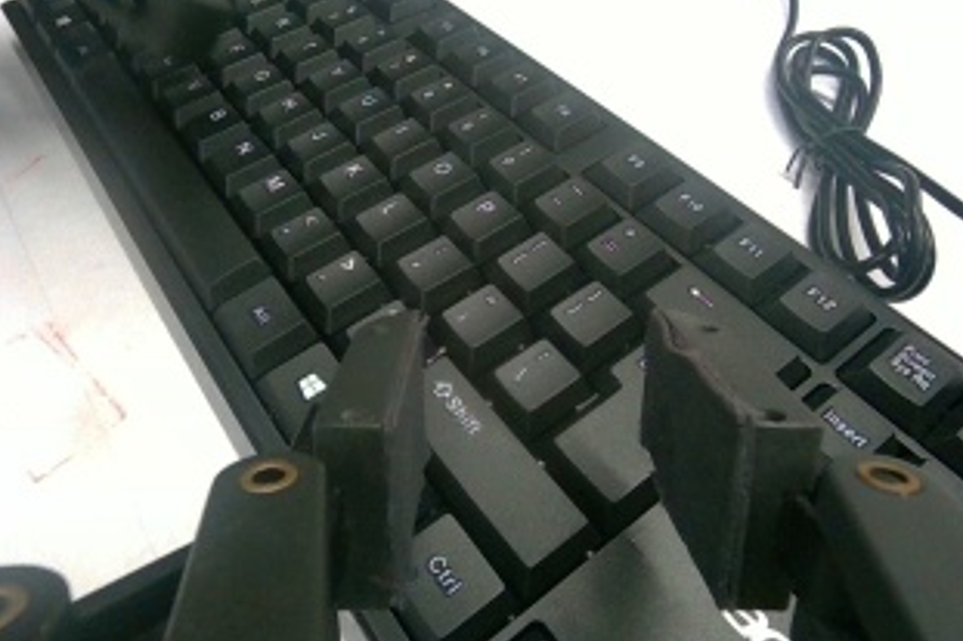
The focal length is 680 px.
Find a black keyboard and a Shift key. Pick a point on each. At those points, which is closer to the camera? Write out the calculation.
Black keyboard: pixel (360, 168), depth ≈ 17.8 cm
Shift key: pixel (524, 521), depth ≈ 12.1 cm
Depths: 12.1 < 17.8
Answer: Shift key
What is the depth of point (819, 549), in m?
0.068
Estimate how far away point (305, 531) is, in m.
0.062
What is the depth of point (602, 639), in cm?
11.2
